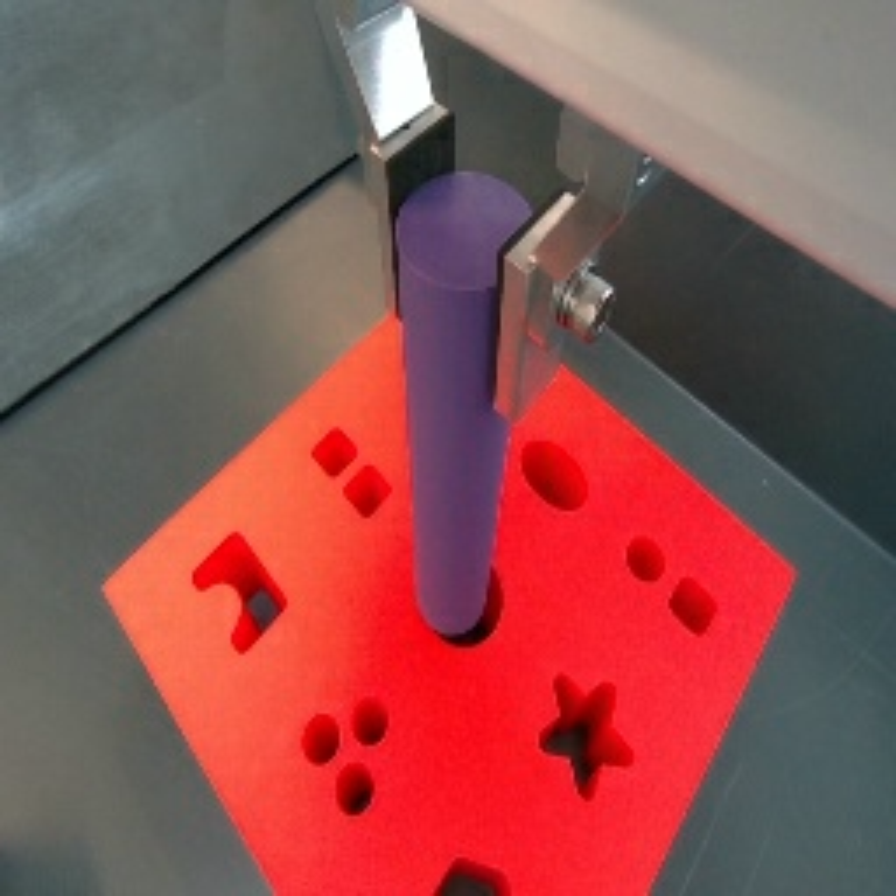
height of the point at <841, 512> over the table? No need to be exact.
Around 0cm.
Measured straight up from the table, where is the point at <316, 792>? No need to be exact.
Around 5cm.
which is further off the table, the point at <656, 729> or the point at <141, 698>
The point at <656, 729>.
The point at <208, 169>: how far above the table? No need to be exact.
Around 3cm.
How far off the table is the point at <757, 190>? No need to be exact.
Around 24cm.
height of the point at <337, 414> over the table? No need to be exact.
Around 4cm.
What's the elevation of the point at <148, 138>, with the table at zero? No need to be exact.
Around 5cm.
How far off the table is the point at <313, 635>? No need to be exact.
Around 5cm.
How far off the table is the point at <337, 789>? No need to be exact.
Around 5cm.
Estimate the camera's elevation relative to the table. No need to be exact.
Around 28cm.
